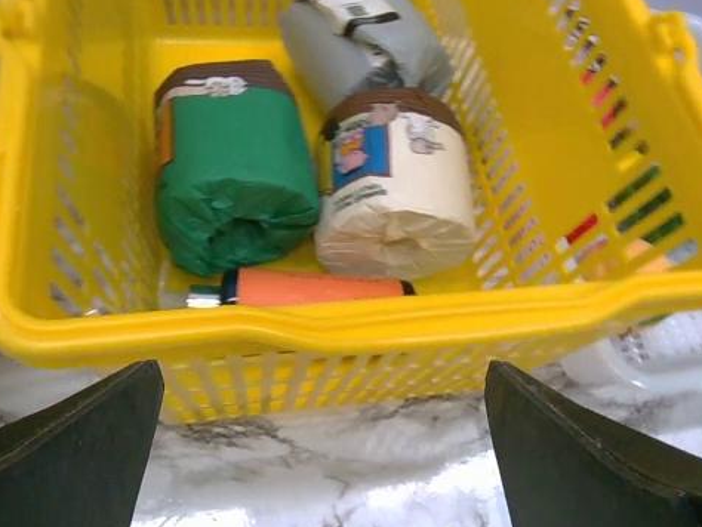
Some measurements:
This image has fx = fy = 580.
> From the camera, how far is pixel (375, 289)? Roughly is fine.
About 41 centimeters
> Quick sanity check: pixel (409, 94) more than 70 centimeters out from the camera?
Nope
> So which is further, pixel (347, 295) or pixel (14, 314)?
Pixel (347, 295)
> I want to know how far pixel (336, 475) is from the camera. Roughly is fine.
About 40 centimeters
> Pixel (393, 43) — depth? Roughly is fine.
About 46 centimeters
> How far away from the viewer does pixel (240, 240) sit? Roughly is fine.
About 42 centimeters
